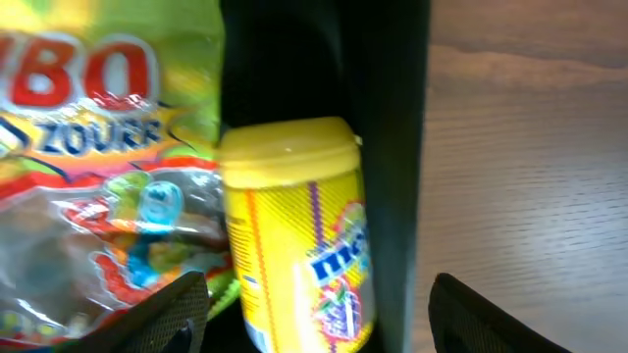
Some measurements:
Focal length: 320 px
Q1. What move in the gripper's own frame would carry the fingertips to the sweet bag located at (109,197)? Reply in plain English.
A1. That's 8.5 centimeters left, 0.7 centimeters up and 4.2 centimeters forward.

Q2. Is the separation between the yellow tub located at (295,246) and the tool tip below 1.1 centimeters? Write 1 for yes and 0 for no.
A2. 0

